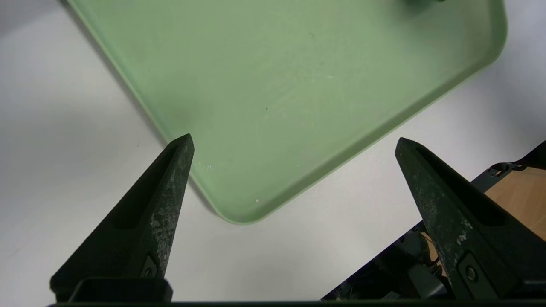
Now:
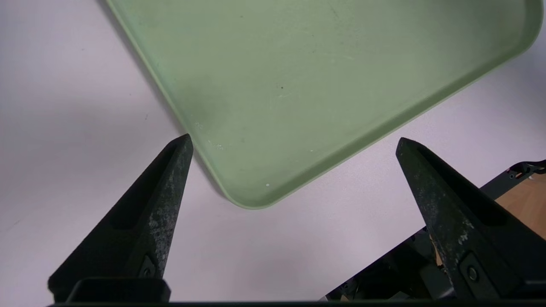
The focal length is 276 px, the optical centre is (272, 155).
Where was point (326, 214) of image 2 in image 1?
[315, 224]
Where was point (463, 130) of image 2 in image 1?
[442, 137]
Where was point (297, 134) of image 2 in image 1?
[283, 150]
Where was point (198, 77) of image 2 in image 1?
[185, 102]
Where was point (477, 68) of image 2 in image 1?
[451, 79]
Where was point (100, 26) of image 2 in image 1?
[88, 59]
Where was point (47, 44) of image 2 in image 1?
[38, 79]
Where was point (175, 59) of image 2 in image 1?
[162, 86]
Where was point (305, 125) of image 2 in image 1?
[290, 141]
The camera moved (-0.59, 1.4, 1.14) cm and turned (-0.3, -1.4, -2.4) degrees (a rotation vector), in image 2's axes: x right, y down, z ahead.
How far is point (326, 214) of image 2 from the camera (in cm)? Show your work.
Same point in image 1: (315, 224)
Lens distortion: small
Corrected for the turn = (315, 224) rotated by (0.3, 1.4, 2.4) degrees = (319, 225)
Shift in y = 225 - 214 = 11 px
Pixels from centre = 225 - 155 = 70 px
Depth = (focal length · move down - pixels from centre · move ahead) / shift = (276 · 1.4 - 70 · 1.14) / 11 = (386.4 - 79.8) / 11 = 306.6 / 11 = 27.9 cm
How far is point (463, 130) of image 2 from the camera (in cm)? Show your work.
Same point in image 1: (442, 137)
Lens distortion: small
Corrected for the turn = (442, 137) rotated by (0.3, 1.4, 2.4) degrees = (452, 143)
Shift in y = 143 - 130 = 13 px
Pixels from centre = 143 - 155 = -12 px
Depth = (focal length · move down - pixels from centre · move ahead) / shift = (276 · 1.4 - (-12) · 1.14) / 13 = (386.4 - (-13.68)) / 13 = 400.08 / 13 = 30.8 cm
